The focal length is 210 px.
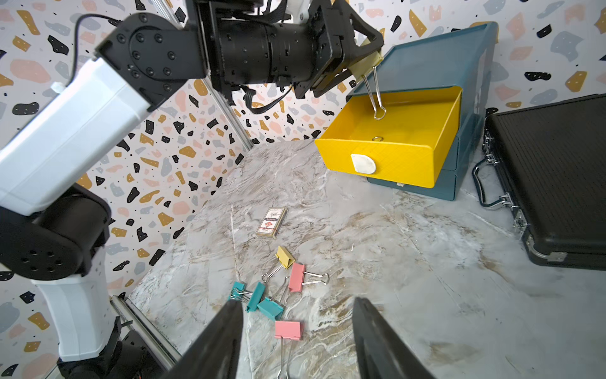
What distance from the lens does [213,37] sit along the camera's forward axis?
200mm

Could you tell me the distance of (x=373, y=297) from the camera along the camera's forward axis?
36.0 cm

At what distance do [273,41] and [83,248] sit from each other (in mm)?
339

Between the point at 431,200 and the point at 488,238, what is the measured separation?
10.9 centimetres

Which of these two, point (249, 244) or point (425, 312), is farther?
point (249, 244)

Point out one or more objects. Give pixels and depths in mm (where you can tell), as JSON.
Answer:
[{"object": "wire handles", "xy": [378, 95]}, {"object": "table", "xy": [426, 246], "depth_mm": 380}, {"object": "yellow clip", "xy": [284, 257], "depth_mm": 477}, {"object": "pulled-out yellow drawer", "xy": [393, 160], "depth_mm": 290}]

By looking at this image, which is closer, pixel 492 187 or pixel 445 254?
pixel 445 254

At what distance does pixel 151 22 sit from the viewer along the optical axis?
0.175 metres

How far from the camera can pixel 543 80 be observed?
44.5 cm

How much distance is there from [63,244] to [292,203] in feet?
1.453

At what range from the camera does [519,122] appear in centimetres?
39.7

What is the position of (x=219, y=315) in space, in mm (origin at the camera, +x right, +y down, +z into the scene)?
(-30, 45, 80)

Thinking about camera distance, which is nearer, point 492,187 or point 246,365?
point 246,365

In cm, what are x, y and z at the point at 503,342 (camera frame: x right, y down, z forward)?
(25.6, 18.0, 26.4)

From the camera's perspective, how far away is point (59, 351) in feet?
1.124

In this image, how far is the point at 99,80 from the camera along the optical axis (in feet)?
0.615

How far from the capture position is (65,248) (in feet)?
0.837

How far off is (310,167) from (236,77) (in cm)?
49.0
